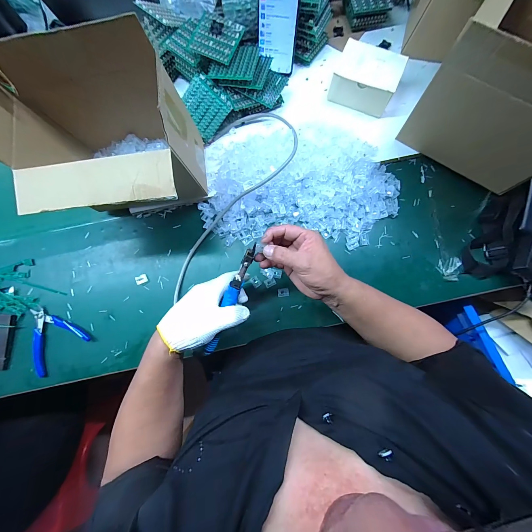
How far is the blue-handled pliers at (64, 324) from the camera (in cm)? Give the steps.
Edges: (42, 308), (42, 377)
Physical size across the line of sight ≈ 12.8 cm
Apparent size = 377 − 308 = 69 px
Focal length ≈ 250 px
Distance from the camera = focal length × physical size ÷ apparent size = 250 × 12.8 ÷ 69 = 46.4 cm
